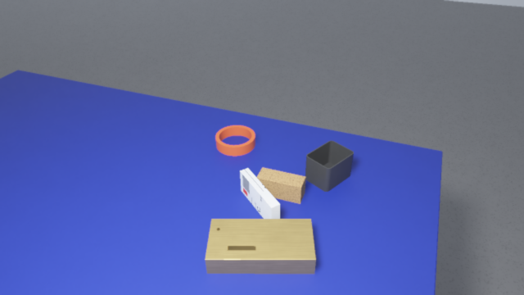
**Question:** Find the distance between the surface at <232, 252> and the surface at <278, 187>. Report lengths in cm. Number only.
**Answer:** 18.1

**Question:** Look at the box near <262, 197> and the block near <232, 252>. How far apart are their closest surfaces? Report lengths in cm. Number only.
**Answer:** 1.1

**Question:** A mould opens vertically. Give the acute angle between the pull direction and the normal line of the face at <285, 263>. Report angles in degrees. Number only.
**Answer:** 88

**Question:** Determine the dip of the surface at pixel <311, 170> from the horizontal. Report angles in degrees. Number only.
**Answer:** 90

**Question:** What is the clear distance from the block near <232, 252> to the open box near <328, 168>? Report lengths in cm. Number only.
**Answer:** 11.7

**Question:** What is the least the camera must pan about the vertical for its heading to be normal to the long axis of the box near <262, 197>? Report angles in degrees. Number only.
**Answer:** 60

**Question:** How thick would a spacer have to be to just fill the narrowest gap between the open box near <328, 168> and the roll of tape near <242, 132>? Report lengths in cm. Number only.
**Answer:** 15.1

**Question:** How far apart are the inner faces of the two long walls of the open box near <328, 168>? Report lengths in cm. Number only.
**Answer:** 5.9

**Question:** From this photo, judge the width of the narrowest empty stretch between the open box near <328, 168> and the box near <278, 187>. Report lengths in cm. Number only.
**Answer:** 3.2

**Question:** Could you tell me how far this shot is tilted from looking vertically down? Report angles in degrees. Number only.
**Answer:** 55

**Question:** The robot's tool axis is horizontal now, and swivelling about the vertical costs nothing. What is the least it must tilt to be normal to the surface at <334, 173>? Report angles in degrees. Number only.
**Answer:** 0

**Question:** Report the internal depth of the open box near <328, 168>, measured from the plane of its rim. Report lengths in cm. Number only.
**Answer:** 5.7

